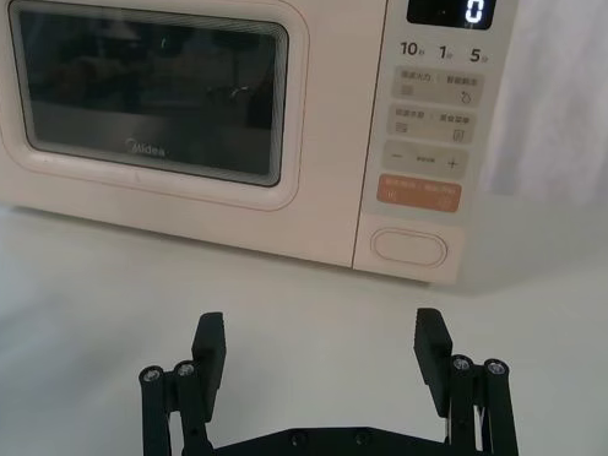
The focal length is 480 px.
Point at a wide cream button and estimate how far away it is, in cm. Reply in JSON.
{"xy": [408, 247], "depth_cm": 36.9}
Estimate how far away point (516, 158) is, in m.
0.624
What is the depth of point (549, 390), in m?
0.304
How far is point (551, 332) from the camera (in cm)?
35.5
